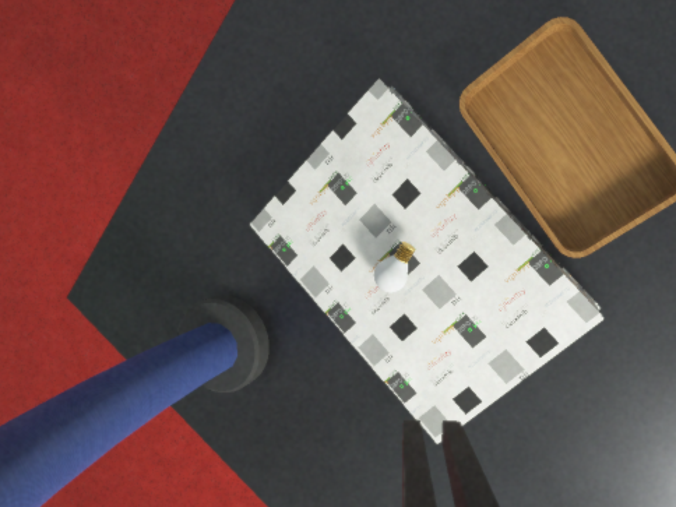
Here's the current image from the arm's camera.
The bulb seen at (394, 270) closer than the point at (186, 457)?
yep
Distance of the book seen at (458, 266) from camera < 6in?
nope
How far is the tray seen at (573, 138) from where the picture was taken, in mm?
approximately 365mm
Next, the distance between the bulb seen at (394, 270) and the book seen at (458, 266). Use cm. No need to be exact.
approximately 5cm
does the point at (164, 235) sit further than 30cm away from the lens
yep
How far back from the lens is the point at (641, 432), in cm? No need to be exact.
approximately 37cm
